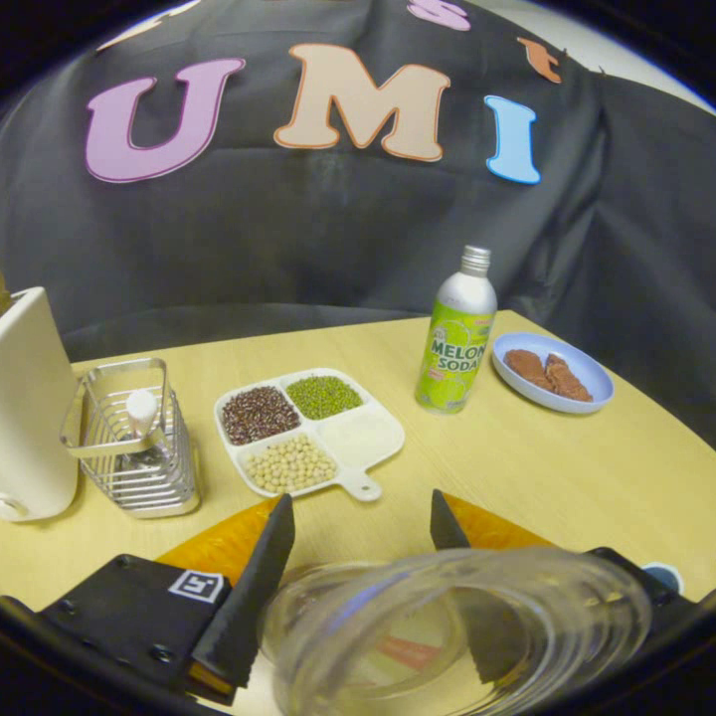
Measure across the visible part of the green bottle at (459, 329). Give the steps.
Physical size ≈ 5.6 cm
Edge pixels: (431, 323), (489, 337)
Apparent size = √((489 − 431)² + (337 − 323)²) = 60 px
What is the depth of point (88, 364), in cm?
35.6
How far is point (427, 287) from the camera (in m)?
0.68
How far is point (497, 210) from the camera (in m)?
0.61
